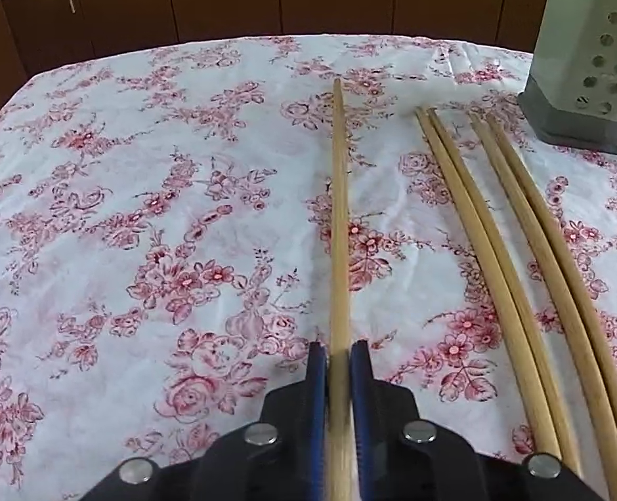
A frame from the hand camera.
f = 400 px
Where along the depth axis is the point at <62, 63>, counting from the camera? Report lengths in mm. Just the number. 1274
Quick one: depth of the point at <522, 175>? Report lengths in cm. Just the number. 17.5
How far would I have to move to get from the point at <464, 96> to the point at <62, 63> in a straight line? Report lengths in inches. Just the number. 64.8
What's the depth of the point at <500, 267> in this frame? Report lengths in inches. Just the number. 5.7
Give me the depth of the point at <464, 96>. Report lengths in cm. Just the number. 23.2
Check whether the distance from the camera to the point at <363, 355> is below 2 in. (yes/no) no
